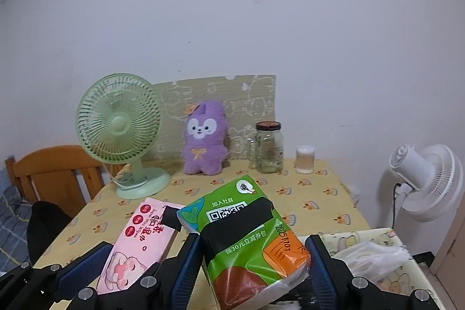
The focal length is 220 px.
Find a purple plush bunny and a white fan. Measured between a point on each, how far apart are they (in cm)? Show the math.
Purple plush bunny: at (204, 152), depth ≈ 61.8 cm
White fan: at (430, 173), depth ≈ 56.3 cm
Difference across the image ≈ 72.7 cm
Depth difference = 61.8 − 56.3 = 5.5 cm
Distance = √(difference across the image² + depth difference²) = √(72.7² + 5.5²) = 72.9 cm
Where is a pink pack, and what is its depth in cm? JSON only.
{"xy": [144, 243], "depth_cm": 12.8}
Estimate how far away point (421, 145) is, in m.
0.721
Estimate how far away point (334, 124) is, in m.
0.698
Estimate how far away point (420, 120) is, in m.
0.674
